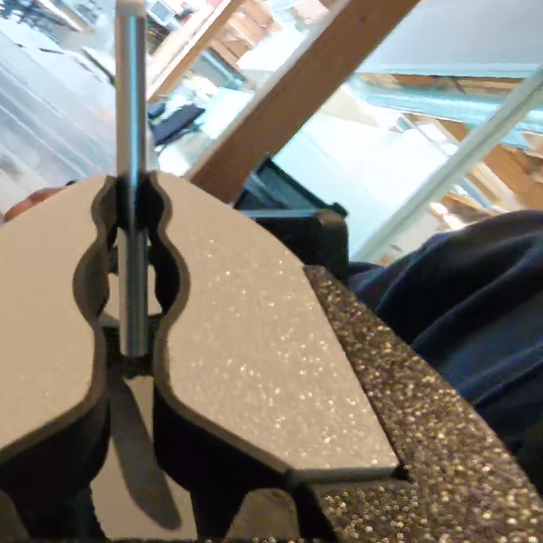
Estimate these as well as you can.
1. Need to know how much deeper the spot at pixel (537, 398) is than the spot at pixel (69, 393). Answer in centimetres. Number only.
31.9
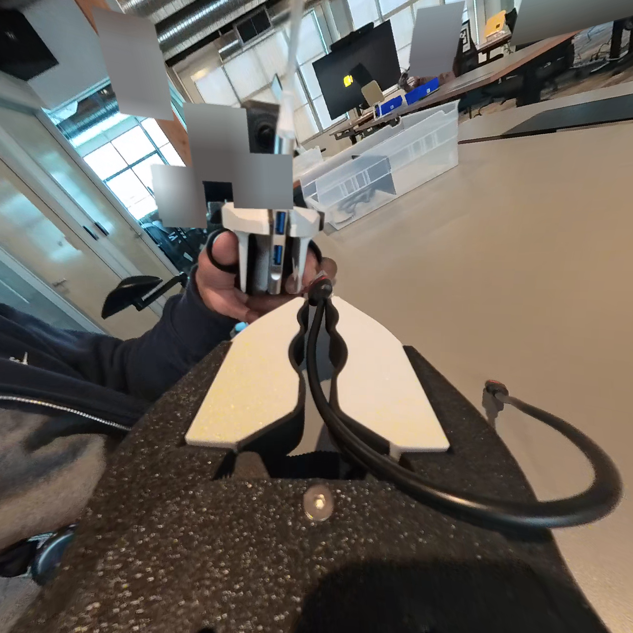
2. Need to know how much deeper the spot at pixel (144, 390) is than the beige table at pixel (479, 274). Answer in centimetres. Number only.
7.8
